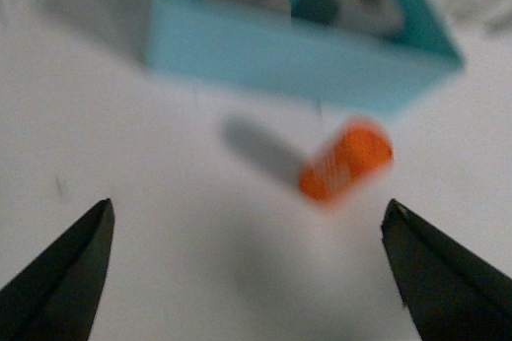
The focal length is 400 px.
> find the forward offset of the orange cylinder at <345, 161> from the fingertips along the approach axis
18.7 centimeters
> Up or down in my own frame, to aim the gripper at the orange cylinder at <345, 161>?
down
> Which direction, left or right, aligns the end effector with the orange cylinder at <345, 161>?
right
